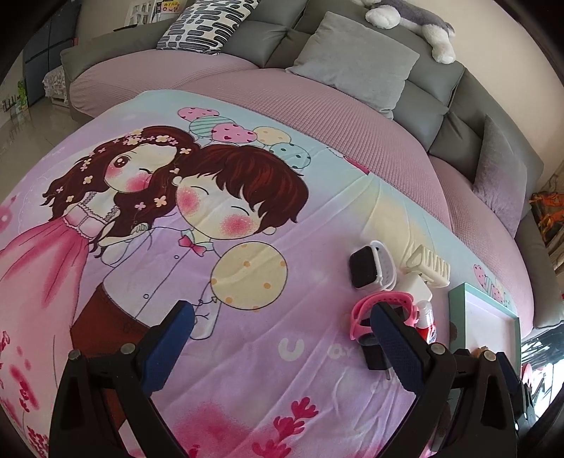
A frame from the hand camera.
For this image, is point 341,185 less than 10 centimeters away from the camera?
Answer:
No.
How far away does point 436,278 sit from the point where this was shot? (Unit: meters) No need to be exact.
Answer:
0.19
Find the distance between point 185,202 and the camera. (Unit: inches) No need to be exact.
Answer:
8
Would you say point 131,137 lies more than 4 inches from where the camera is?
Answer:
Yes.
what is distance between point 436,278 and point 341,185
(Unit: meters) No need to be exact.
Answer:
0.17
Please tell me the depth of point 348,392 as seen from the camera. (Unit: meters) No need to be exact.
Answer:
0.14
